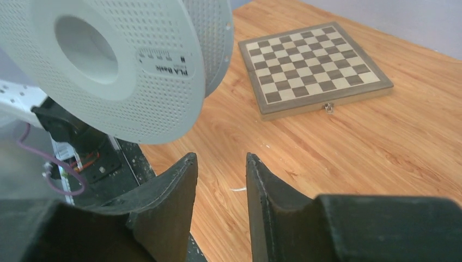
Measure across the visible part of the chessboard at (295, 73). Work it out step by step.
Real size ≈ 29.0 cm
Edges: (251, 83), (371, 58)
Size in pixels = √((371 − 251)² + (83 − 58)²) = 123 px
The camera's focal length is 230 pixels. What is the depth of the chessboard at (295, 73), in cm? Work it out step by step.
Depth = focal length × real size / size in pixels = 230 × 29.0 / 123 = 54.2 cm
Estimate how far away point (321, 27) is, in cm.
65.7
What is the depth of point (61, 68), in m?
0.196
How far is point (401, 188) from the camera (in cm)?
38.4
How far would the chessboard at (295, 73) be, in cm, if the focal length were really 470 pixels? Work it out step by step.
Depth = focal length × real size / size in pixels = 470 × 29.0 / 123 = 110.8 cm
